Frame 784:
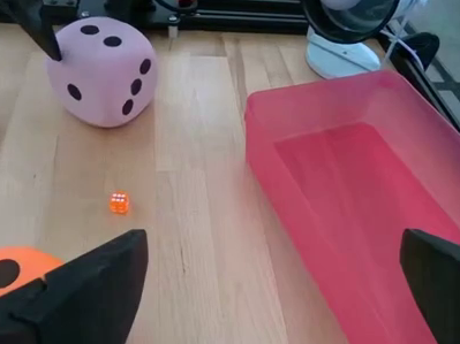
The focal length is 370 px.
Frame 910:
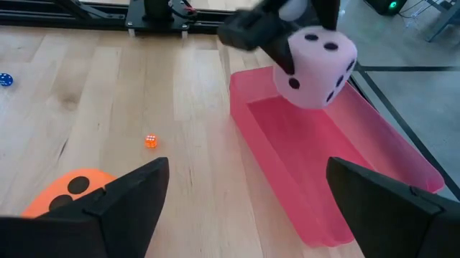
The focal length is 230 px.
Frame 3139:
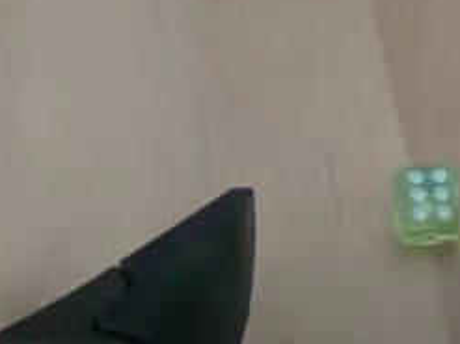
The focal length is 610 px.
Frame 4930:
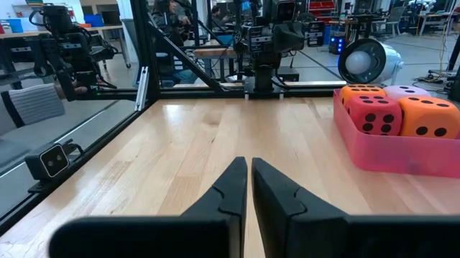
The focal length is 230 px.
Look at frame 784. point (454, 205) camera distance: 365 mm.
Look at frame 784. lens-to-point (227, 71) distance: 472 mm.
